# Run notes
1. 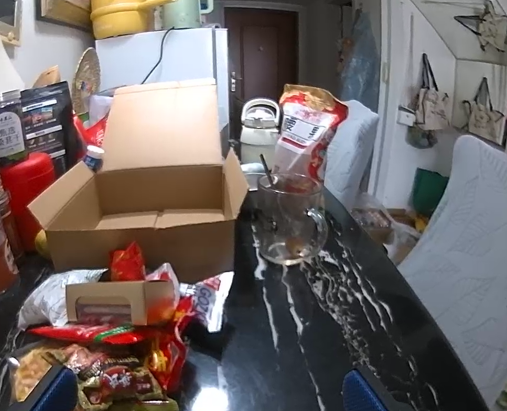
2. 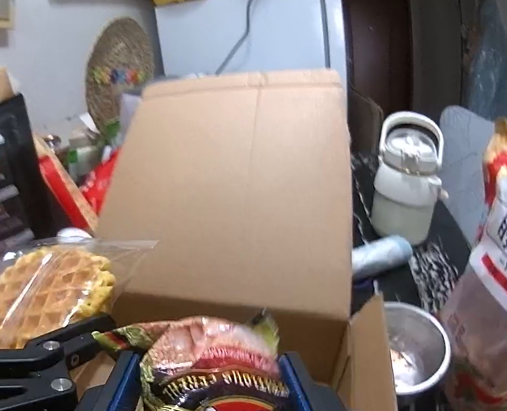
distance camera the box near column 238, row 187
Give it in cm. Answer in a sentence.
I'd say 27.6 cm.
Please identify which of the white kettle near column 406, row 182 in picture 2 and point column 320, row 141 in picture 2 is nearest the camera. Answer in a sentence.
The nearer one is point column 320, row 141 in picture 2.
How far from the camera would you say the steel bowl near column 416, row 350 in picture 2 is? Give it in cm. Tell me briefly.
Somewhere near 25.9 cm.
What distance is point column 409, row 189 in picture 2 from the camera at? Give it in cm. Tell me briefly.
Approximately 40.8 cm.
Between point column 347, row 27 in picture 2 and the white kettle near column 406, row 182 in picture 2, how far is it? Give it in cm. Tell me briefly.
Straight line: 340.6 cm.
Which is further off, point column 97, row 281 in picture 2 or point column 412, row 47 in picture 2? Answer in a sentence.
That's point column 412, row 47 in picture 2.
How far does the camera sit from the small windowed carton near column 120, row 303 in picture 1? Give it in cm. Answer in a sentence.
It's roughly 24.4 cm from the lens.
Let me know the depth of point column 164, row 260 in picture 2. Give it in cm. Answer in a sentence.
I'd say 25.6 cm.
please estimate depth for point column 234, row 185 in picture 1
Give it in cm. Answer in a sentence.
It's roughly 43.4 cm from the lens.
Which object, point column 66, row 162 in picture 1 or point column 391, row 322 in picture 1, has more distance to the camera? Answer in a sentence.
I think point column 66, row 162 in picture 1.
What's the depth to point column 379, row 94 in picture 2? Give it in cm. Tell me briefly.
Roughly 330.9 cm from the viewpoint.
